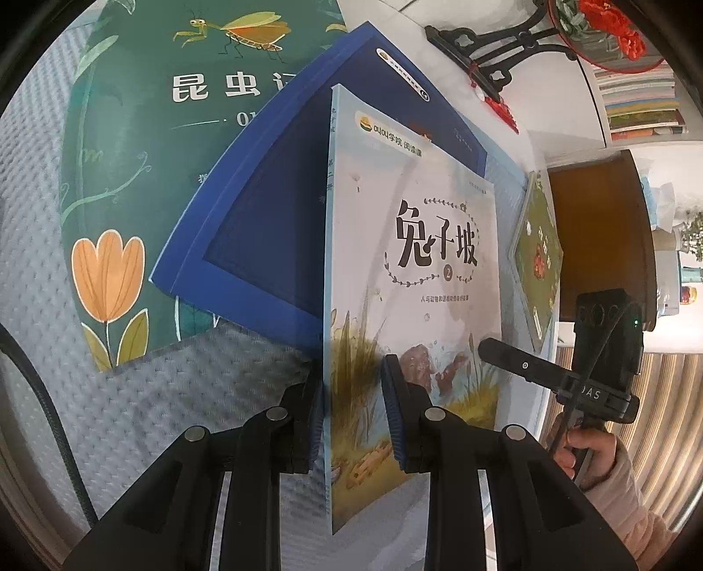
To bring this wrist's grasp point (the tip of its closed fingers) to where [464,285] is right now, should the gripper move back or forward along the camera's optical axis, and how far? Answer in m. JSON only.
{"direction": "forward", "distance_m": 0.053}

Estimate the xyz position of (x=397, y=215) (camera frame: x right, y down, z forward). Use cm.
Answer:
(2.7, -4.2, 14.2)

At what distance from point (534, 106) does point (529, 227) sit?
0.283m

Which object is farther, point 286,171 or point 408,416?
point 286,171

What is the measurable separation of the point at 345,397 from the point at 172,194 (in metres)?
0.117

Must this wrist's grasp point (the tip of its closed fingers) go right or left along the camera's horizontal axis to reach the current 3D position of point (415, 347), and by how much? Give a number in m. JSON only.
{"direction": "right", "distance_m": 0.040}

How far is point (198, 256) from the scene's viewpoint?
3.64 inches

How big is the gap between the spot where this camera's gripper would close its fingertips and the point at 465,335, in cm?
10.2

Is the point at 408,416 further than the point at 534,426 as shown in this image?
No

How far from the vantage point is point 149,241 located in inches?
3.28

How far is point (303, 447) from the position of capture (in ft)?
0.231

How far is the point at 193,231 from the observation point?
9.0 centimetres

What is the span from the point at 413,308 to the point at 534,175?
337 mm

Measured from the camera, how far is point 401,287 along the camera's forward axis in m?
0.146

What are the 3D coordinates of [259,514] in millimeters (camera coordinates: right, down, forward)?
(-20, 49, 42)

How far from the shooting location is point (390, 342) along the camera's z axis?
0.462 ft

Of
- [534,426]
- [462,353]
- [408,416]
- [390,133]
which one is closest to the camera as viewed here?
[408,416]

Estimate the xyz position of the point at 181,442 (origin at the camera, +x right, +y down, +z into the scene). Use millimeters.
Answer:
(-50, 45, 60)

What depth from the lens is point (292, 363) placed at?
12.3cm

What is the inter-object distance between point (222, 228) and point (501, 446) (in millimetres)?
126

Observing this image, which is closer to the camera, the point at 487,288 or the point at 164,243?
the point at 164,243

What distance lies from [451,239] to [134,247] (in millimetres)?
179

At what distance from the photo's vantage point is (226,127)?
9.6 cm

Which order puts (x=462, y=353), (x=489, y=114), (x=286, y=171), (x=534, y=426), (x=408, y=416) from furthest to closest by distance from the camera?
(x=534, y=426), (x=489, y=114), (x=462, y=353), (x=286, y=171), (x=408, y=416)

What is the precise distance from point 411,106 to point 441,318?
6.01 inches

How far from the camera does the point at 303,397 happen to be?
9.3cm

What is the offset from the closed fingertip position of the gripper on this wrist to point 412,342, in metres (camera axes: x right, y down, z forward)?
(0.037, -0.006, 0.020)
